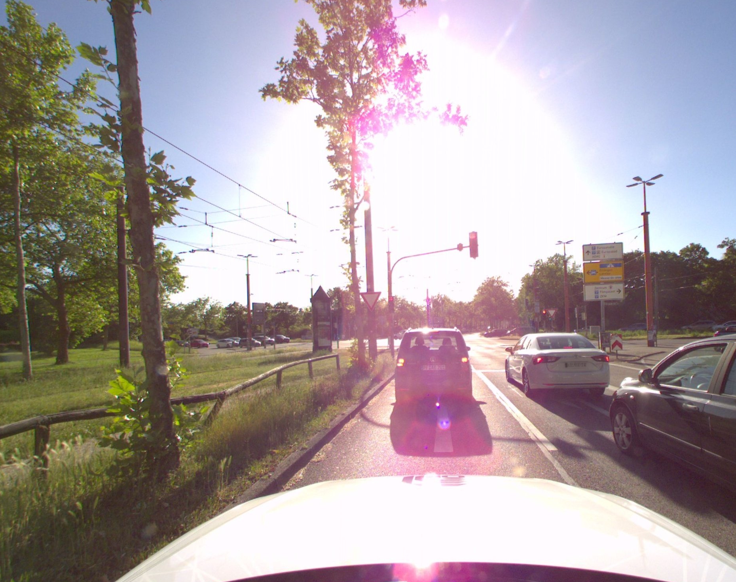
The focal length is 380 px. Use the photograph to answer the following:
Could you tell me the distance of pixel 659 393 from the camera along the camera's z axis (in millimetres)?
3527

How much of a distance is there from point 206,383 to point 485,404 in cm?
893

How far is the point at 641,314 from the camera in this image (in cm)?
5841

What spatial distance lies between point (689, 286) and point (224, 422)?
68.6 meters

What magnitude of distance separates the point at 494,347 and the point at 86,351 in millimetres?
44553

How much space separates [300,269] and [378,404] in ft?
52.0

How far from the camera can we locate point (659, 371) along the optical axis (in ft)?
12.1

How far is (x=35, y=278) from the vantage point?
31.1 m

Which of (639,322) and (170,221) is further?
(639,322)

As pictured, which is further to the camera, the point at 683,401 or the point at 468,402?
the point at 468,402

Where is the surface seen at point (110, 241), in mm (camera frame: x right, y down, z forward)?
(-15621, -2859, 27135)

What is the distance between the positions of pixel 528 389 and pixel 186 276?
32.1m

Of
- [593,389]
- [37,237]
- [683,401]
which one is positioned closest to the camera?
[683,401]

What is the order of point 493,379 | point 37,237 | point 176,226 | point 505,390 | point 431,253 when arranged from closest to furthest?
point 176,226, point 505,390, point 493,379, point 431,253, point 37,237

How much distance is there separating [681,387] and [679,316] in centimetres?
7195

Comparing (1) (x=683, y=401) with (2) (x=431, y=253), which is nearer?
(1) (x=683, y=401)

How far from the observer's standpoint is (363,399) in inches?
321

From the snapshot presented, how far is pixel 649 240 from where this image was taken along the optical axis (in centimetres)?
2647

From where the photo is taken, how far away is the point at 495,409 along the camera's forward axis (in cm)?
706

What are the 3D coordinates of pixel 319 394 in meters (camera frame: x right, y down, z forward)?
(-0.89, 1.99, 7.48)

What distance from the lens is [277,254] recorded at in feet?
79.4

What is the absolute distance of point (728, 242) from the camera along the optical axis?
2180 inches

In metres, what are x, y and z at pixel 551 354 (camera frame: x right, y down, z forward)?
(3.91, 1.32, 7.59)
